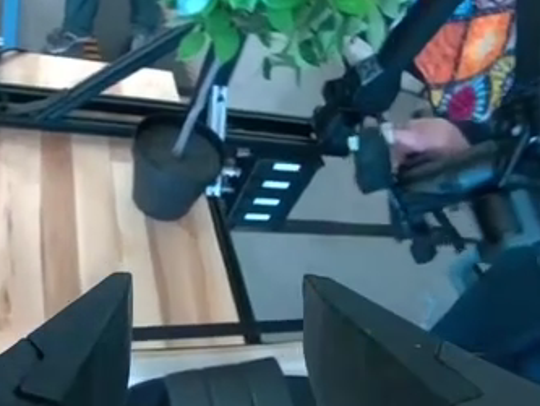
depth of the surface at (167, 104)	82.6 centimetres.
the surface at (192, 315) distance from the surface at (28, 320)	18.3 centimetres.
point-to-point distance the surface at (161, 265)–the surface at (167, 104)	30.5 centimetres.
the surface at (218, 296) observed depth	63.6 centimetres.
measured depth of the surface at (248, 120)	86.8 centimetres.
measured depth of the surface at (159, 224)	67.2 centimetres.
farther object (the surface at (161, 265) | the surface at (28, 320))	The surface at (161, 265).
